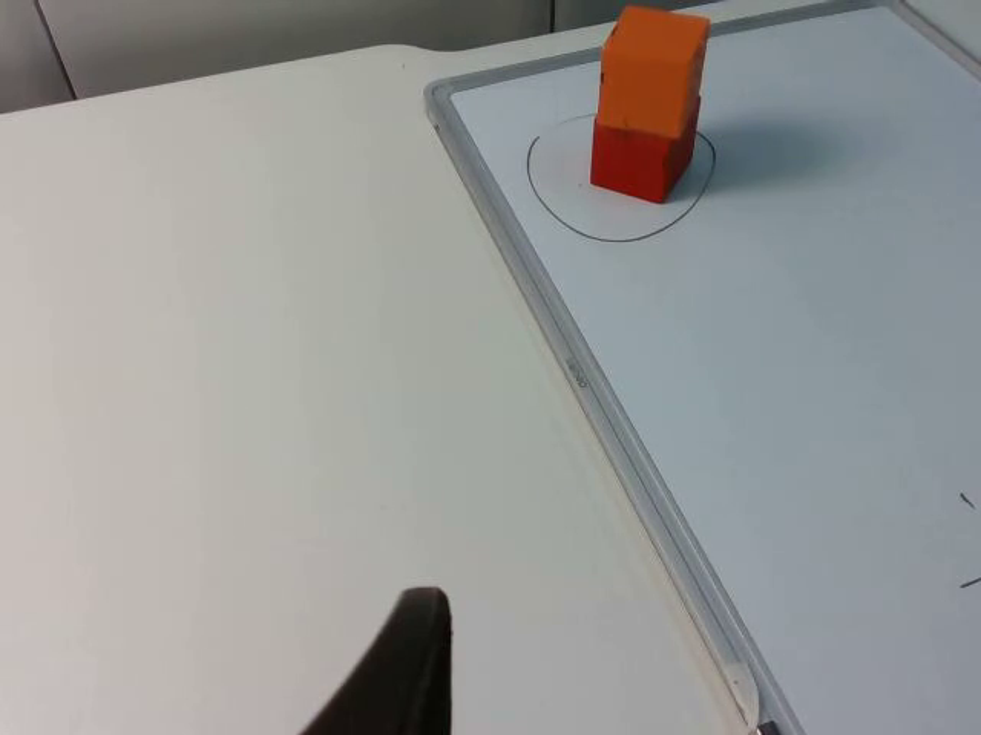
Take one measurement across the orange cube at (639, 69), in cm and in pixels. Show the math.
Real span ≈ 5.7 cm
Endpoints: (601, 63), (699, 79)
Span in the image = sqrt((699 - 601)^2 + (79 - 63)^2) = 99 px
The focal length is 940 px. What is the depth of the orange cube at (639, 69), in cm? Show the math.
Depth = focal length * real span / span in the image = 940 * 5.7 / 99 = 54.1 cm
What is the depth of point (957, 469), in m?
0.46
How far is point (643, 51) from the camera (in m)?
0.53
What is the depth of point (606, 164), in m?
0.59
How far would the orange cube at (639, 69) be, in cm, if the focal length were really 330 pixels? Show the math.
Depth = focal length * real span / span in the image = 330 * 5.7 / 99 = 19.0 cm
